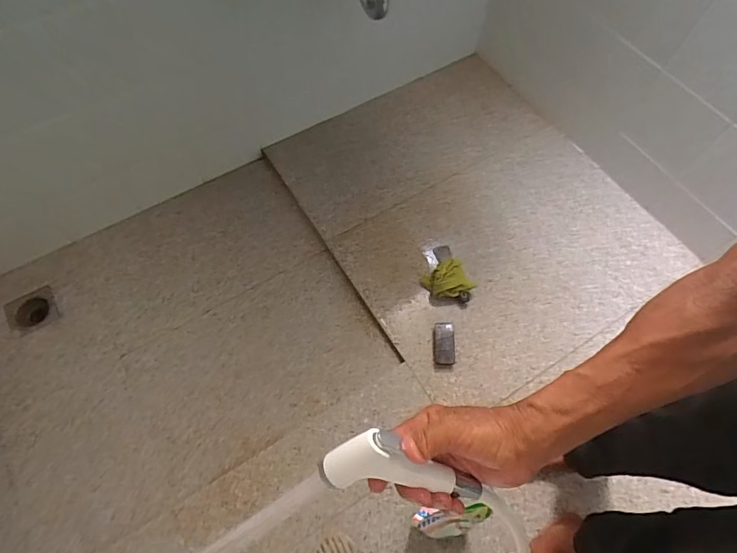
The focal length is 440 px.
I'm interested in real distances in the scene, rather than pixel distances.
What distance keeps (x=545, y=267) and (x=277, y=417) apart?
79.9 centimetres

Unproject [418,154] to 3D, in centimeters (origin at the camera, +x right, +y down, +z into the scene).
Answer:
(15.5, -37.8, 136.5)

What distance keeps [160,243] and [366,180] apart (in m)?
0.62

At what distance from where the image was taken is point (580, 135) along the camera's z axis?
4.704ft

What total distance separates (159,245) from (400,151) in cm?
76.7

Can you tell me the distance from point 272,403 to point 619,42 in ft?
4.17

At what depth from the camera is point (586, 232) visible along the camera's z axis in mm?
1245

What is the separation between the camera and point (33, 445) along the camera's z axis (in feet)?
3.39

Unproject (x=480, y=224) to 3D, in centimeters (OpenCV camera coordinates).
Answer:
(31.7, -14.7, 125.2)

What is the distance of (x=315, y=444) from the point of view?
101.2 centimetres

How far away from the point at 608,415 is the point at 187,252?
113.7 centimetres

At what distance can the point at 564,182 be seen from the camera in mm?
1330

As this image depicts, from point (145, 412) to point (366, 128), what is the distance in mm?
1018

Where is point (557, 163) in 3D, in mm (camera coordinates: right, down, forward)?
(585, -350, 1364)

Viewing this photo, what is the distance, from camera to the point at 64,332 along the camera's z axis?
1.14 metres

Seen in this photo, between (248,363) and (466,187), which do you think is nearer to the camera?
(248,363)

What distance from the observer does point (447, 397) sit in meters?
1.05

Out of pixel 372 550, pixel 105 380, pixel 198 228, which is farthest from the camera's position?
pixel 198 228

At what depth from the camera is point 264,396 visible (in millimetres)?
1071

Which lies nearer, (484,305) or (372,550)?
(372,550)

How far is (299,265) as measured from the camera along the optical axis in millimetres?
1224

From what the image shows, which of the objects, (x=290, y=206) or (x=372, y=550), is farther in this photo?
(x=290, y=206)

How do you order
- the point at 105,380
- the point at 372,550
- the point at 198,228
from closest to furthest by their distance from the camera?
the point at 372,550 < the point at 105,380 < the point at 198,228
